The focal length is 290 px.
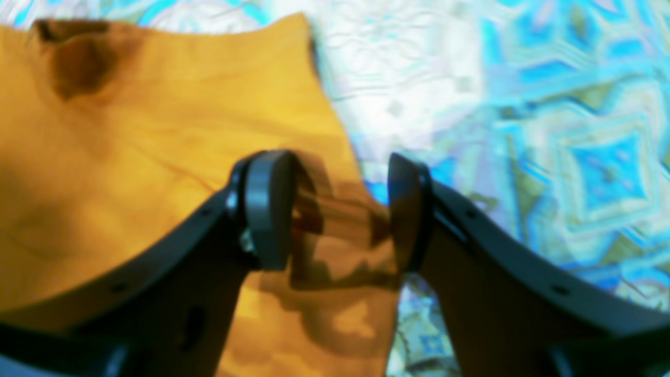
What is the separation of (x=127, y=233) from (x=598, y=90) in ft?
0.786

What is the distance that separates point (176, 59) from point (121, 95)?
3.3 centimetres

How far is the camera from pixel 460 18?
0.132 meters

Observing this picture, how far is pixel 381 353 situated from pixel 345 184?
0.279 feet

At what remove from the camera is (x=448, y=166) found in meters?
0.135

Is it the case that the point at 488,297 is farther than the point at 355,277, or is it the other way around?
the point at 355,277

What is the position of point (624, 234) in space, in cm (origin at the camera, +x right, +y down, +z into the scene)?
(13.4, 2.1, 13.1)

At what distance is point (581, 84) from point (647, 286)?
0.101 meters

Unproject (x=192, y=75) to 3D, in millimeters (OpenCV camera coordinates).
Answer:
(-69, -55, 138)

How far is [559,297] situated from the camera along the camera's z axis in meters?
0.051

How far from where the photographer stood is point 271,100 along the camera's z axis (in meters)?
0.135

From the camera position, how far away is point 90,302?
5.1 centimetres

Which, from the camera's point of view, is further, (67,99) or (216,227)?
(67,99)

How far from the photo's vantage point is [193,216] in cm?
8.2

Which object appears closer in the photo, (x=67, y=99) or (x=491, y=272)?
(x=491, y=272)

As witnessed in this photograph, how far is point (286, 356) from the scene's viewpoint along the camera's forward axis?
0.143 meters

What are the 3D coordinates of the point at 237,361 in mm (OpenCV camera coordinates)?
(-49, 87, 145)

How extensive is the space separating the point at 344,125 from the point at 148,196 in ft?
0.349

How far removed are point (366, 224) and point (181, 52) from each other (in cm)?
12.2

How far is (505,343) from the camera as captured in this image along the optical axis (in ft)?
0.203

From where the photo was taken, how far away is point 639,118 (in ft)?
0.424
